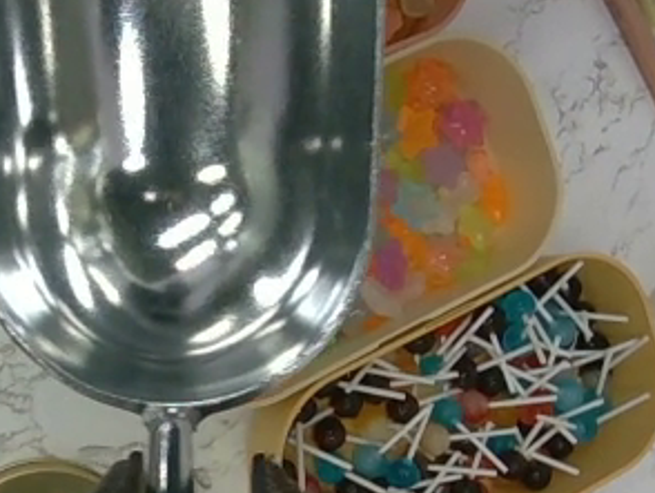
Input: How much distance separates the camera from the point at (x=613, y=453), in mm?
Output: Roughly 406 mm from the viewpoint.
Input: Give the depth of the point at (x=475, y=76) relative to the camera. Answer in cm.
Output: The camera is 39.0 cm from the point at (x=475, y=76).
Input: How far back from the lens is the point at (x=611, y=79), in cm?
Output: Roughly 45.7 cm.
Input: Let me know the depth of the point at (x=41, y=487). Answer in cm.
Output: The point at (x=41, y=487) sits about 31.9 cm away.
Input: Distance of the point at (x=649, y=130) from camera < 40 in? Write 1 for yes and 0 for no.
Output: 1
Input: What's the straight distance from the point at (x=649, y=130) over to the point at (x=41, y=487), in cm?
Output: Straight line: 33.9 cm.
